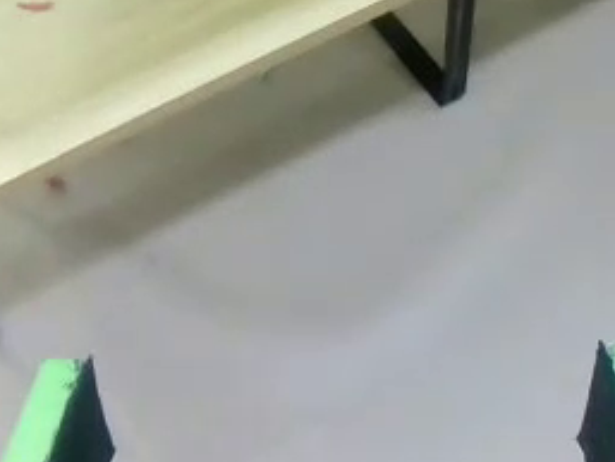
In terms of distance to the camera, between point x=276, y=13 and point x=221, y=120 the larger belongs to point x=221, y=120.
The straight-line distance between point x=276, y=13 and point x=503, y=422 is 0.31m.
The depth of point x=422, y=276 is 0.62m.
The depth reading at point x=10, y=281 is 0.64m.
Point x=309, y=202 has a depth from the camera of 0.65m.
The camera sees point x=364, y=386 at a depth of 0.59m.
